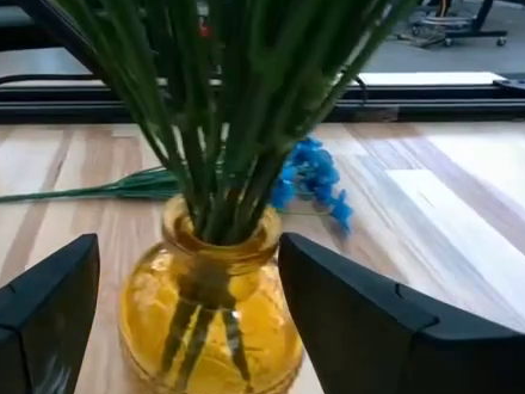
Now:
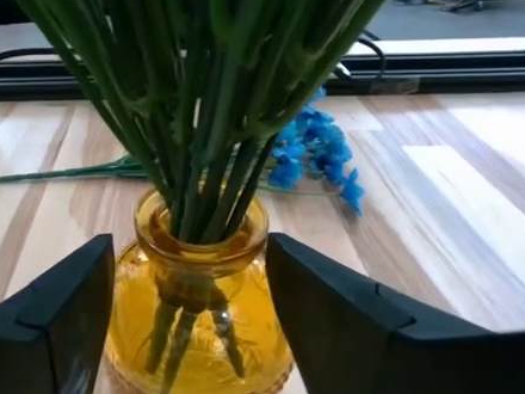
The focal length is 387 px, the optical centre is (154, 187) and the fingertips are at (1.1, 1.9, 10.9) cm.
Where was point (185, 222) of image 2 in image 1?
[209, 224]
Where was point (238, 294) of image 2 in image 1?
[253, 293]
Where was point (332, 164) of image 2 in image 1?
[321, 185]
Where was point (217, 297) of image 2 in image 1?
[234, 296]
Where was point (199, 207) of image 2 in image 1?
[222, 211]
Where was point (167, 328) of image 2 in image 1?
[185, 326]
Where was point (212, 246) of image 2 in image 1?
[231, 247]
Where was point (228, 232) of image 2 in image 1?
[246, 234]
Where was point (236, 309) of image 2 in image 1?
[247, 313]
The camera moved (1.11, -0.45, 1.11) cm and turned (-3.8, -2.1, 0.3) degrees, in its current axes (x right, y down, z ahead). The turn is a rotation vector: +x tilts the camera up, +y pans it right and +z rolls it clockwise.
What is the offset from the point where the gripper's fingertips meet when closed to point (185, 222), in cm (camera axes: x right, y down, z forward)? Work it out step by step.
Match in image 1: (209, 224)
Lens distortion: small
Without the rotation = (209, 224) rotated by (3.8, 2.1, -0.3) degrees = (223, 198)
Disparity in x = 223 - 185 = 38 px
Pixels from centre = 223 - 154 = 69 px
Depth = (focal length * move right - pixels from centre * move ahead) / disparity = (387 * 1.11 - 69 * 1.11) / 38 = (429.57 - 76.59) / 38 = 352.98 / 38 = 9.3 cm
Right of the camera = (x - centre x) * depth / focal length = (185 - 154) * 9.3 / 387 = 0.7 cm
Down from the camera = (y - centre y) * depth / focal length = (222 - 187) * 9.3 / 387 = 0.8 cm
From the fingertips = (right, down, depth) - fingertips = (0.7, 0.8, 9.3) - (1.1, 1.9, 10.9) = (-0.4, -1.1, -1.6) cm
Between the fingers? maybe
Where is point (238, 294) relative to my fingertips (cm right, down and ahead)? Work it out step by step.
Match in image 1: (253, 293)
Lens distortion: small
Without the rotation = (253, 293) rotated by (3.8, 2.1, -0.3) degrees = (267, 266)
Disparity in x = 267 - 238 = 29 px
Pixels from centre = 267 - 154 = 113 px
Depth = (focal length * move right - pixels from centre * move ahead) / disparity = (387 * 1.11 - 113 * 1.11) / 29 = (429.57 - 125.43) / 29 = 304.14 / 29 = 10.5 cm
Right of the camera = (x - centre x) * depth / focal length = (238 - 154) * 10.5 / 387 = 2.3 cm
Down from the camera = (y - centre y) * depth / focal length = (294 - 187) * 10.5 / 387 = 2.9 cm
From the fingertips = (right, down, depth) - fingertips = (2.3, 2.9, 10.5) - (1.1, 1.9, 10.9) = (1.2, 1.0, -0.4) cm
Between the fingers? yes
